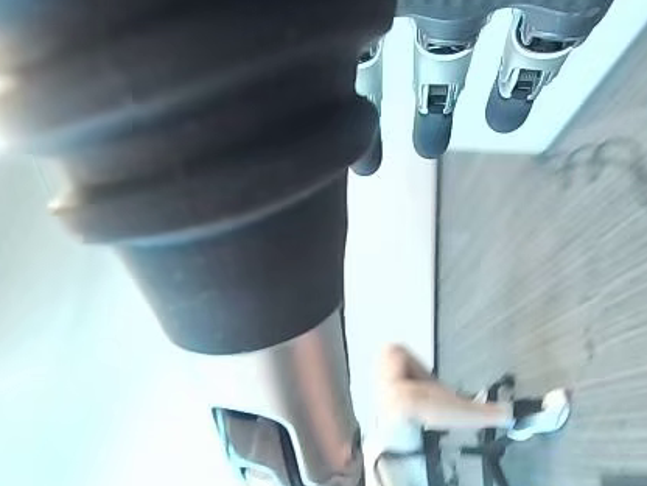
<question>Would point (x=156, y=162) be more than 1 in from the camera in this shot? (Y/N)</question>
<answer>Y</answer>
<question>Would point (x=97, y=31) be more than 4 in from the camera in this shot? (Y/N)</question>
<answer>N</answer>
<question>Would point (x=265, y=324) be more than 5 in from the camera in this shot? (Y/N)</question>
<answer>N</answer>
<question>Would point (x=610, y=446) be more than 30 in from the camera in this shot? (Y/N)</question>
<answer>Y</answer>
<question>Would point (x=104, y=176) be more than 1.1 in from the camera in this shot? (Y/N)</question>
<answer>Y</answer>
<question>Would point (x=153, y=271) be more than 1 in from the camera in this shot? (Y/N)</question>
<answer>Y</answer>
